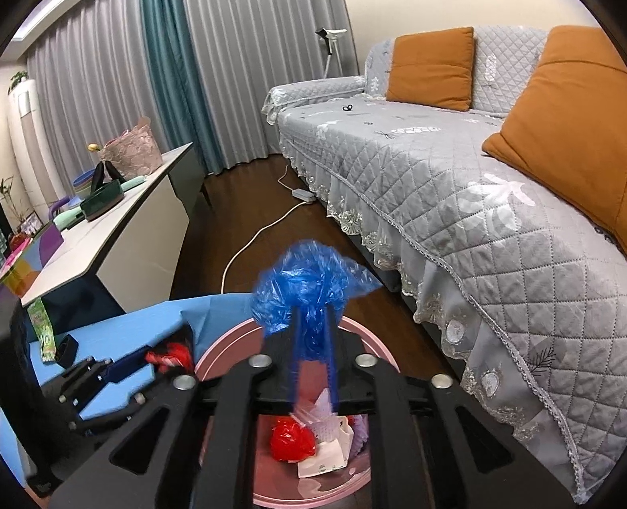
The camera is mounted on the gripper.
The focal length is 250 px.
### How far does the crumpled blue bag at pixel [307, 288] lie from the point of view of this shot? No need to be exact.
The depth is 5 in.

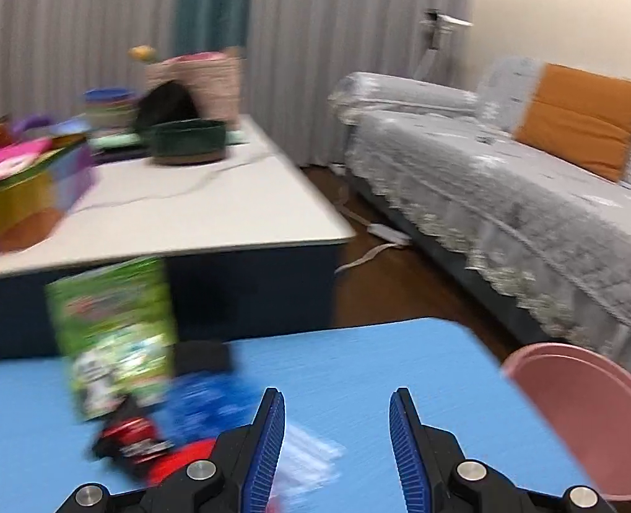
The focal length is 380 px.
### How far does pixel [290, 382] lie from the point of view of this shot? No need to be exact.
The depth is 12 in.

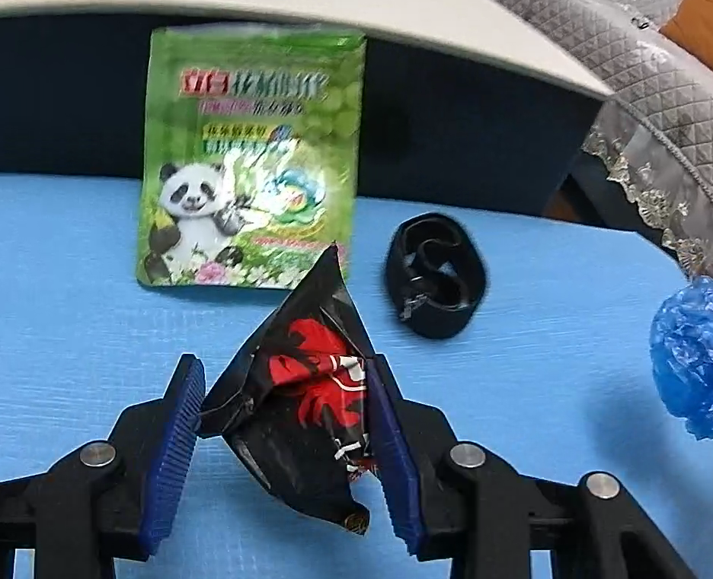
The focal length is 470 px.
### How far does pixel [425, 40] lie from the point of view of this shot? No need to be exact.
The depth is 8 in.

